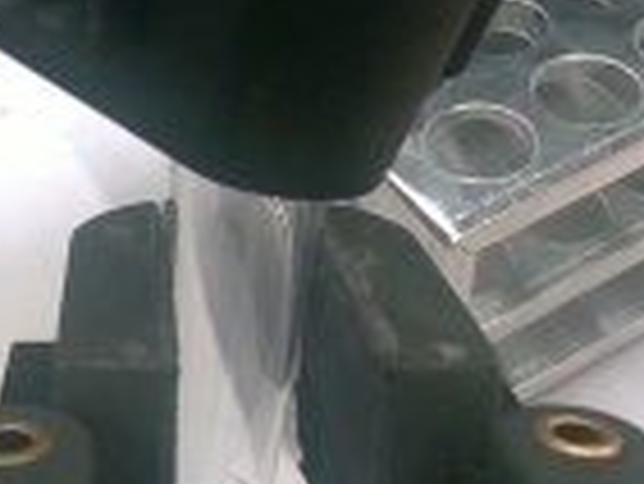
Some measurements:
> Depth-wise, which is further back, the spot at pixel x=554, y=116 or the spot at pixel x=271, y=203?
the spot at pixel x=554, y=116
> Could you estimate how far the spot at pixel x=70, y=408 is from the camera?
75 millimetres
> Give the 3D distance separating the spot at pixel x=271, y=203 and the spot at pixel x=554, y=116.
109 millimetres
> Which object, the spot at pixel x=52, y=426 or the spot at pixel x=632, y=111, has more distance to the camera?
the spot at pixel x=632, y=111
> Compute the norm of the vector from the spot at pixel x=153, y=34 to the spot at pixel x=632, y=244.
152 millimetres
